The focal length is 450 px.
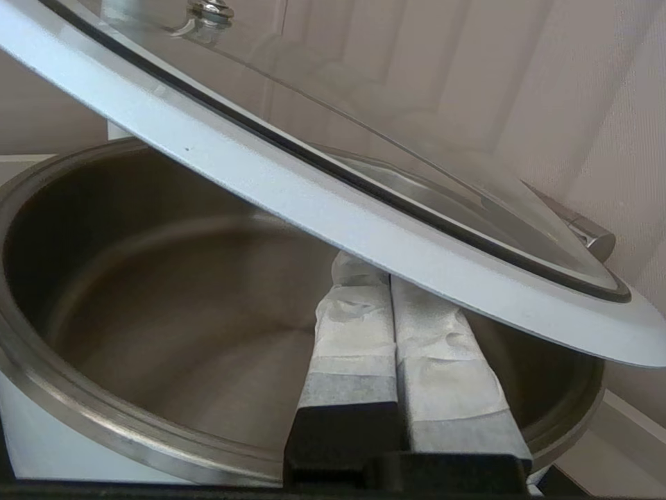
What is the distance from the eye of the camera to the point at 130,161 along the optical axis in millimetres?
293

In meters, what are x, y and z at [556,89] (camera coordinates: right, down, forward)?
(0.181, -0.130, 0.352)

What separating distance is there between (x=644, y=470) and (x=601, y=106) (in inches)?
10.55

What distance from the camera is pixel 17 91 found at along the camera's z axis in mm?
464

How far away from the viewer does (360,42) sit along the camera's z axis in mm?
511

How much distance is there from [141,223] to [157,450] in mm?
226

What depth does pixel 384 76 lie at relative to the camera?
488 mm

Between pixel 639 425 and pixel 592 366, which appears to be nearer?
pixel 592 366

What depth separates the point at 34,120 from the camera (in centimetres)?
48.3

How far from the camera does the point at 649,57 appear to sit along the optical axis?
30.2 cm

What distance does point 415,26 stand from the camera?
0.451 metres

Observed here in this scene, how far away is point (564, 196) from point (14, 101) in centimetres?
53.8

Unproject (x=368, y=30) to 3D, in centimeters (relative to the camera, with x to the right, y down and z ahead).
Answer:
(4.0, -24.7, 50.0)

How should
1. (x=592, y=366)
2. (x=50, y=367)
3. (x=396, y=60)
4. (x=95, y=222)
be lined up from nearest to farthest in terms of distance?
(x=50, y=367) → (x=592, y=366) → (x=95, y=222) → (x=396, y=60)

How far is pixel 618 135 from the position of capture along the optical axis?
32.1 cm

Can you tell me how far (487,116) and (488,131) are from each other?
14mm

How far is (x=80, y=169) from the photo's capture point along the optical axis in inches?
10.48

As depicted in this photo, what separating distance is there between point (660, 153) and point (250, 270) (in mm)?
309

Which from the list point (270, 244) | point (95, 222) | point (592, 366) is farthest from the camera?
point (270, 244)

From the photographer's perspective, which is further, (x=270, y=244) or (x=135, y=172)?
(x=270, y=244)

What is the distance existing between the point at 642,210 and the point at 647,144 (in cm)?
4.6

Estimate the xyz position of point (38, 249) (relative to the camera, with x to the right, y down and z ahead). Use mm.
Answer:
(-155, 0, 239)

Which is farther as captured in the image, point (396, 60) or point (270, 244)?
point (396, 60)
